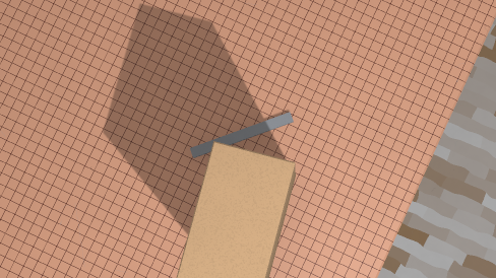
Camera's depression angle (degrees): 83
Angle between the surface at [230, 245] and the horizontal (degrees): 0
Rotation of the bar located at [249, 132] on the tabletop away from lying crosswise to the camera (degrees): 20
